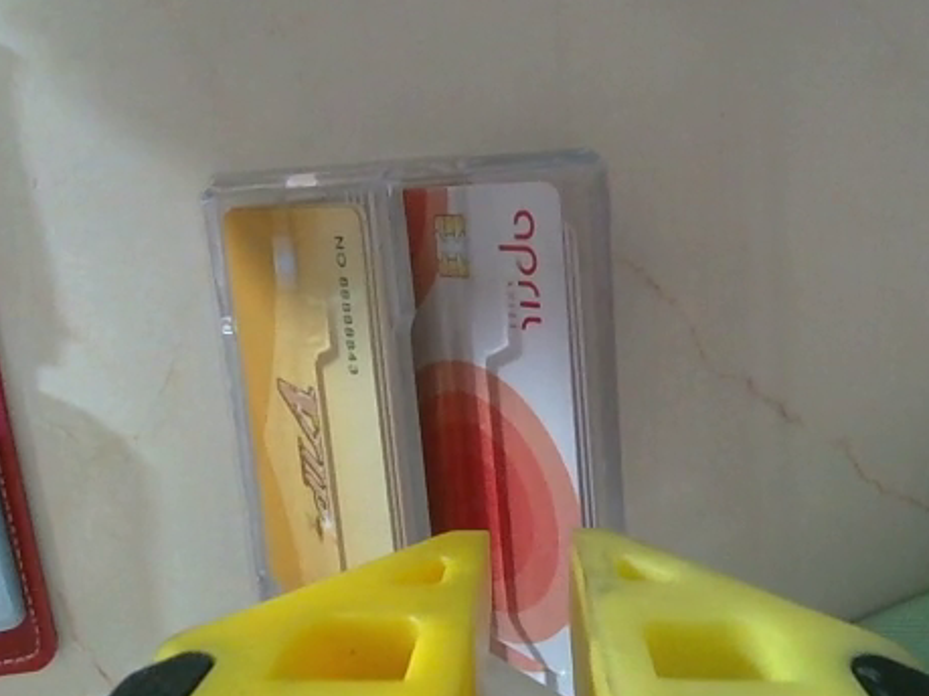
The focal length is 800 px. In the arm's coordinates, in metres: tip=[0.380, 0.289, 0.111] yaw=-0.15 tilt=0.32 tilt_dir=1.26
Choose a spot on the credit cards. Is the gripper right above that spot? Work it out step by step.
Credit cards: at (409, 385)
Spot straight below the gripper: (518, 450)
Gap right in the image: about -0.019 m
Gap up in the image: about 0.009 m
Image right, in the arm's axes = (cos(yaw), sin(yaw)) = (cos(-0.15), sin(-0.15)) = (0.989, -0.149)
Image up, in the arm's axes = (-sin(yaw), cos(yaw)) = (0.149, 0.989)
Move = gap right * image right + gap up * image up = -0.019 * (0.989, -0.149) + 0.009 * (0.149, 0.989) = (-0.017, 0.012) m
New position = tip + move = (0.380, 0.289) + (-0.017, 0.012) = (0.363, 0.301) m
Length of the move = sqrt((-0.017)^2 + 0.012^2) = 0.021 m
Lined up (within 0.02 m)? 0.021 >= 0.02, so no
